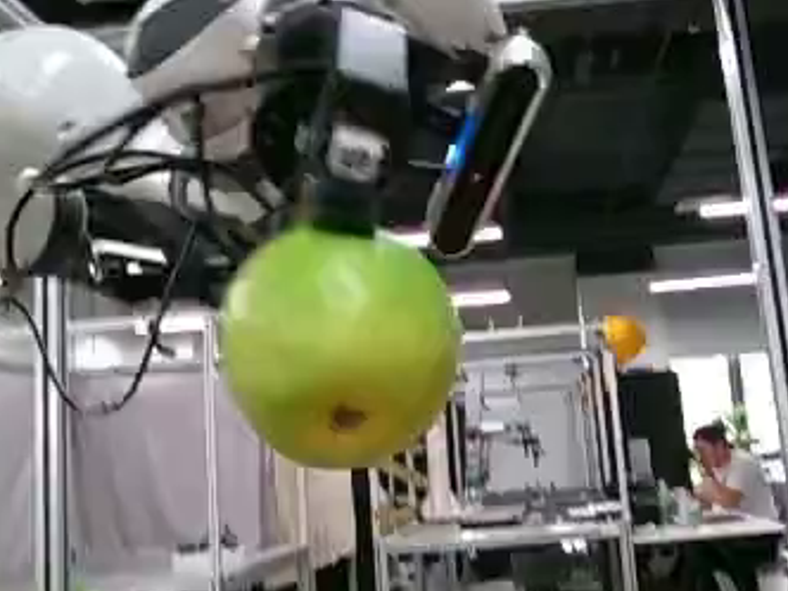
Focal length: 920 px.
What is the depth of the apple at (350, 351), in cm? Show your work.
Actual size ≈ 9.0 cm
Opposite edges: (221, 332), (456, 367)
Size in pixels = √((456 - 221)² + (367 - 332)²) = 238 px
Distance from the camera = focal length · actual size / size in pixels = 920 · 9.0 / 238 = 34.8 cm
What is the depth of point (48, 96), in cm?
61.7
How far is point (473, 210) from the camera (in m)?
0.398
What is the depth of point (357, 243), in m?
0.347
